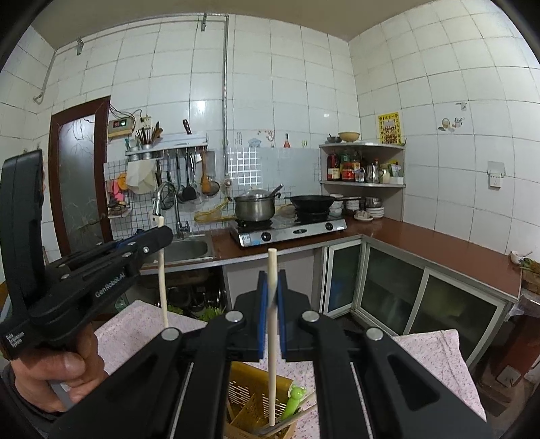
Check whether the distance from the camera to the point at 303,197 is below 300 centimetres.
Yes
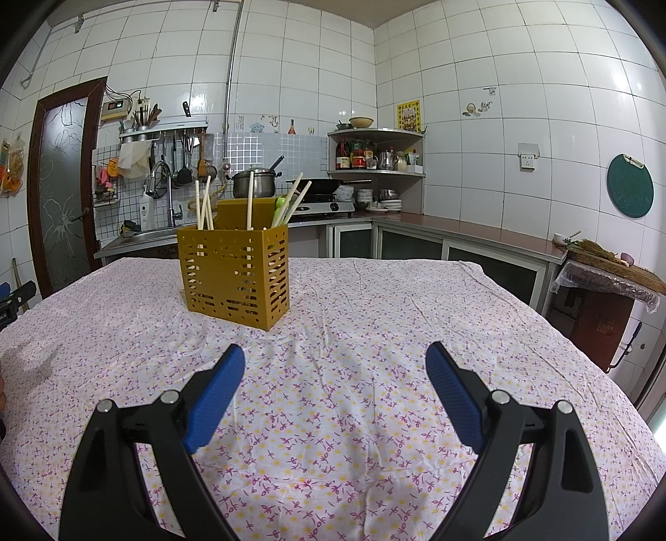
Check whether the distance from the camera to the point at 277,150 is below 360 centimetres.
Yes
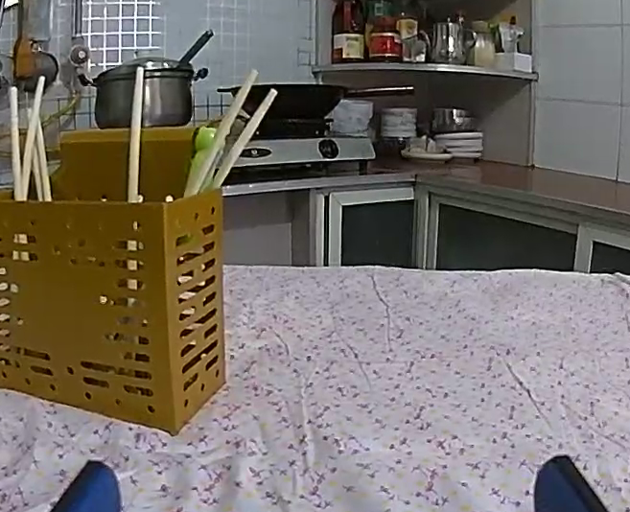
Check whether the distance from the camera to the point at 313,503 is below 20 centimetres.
No
